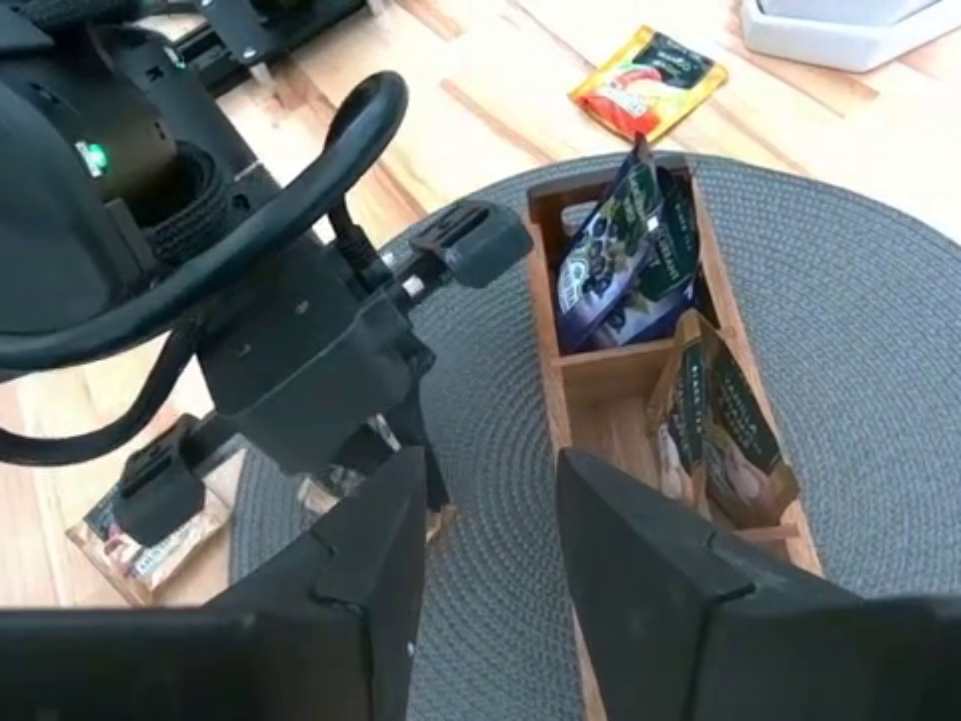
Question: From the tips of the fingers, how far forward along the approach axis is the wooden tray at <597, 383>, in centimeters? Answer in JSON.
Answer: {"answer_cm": 15.7}

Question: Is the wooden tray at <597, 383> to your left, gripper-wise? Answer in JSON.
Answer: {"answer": false}

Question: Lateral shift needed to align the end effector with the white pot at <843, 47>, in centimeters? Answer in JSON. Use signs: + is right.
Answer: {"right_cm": 21.1}

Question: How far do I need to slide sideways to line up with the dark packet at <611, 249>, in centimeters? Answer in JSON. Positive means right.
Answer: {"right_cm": 6.0}

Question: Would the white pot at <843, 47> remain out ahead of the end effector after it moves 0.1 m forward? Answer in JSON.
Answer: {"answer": true}

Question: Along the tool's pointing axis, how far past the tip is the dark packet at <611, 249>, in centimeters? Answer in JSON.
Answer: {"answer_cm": 16.4}

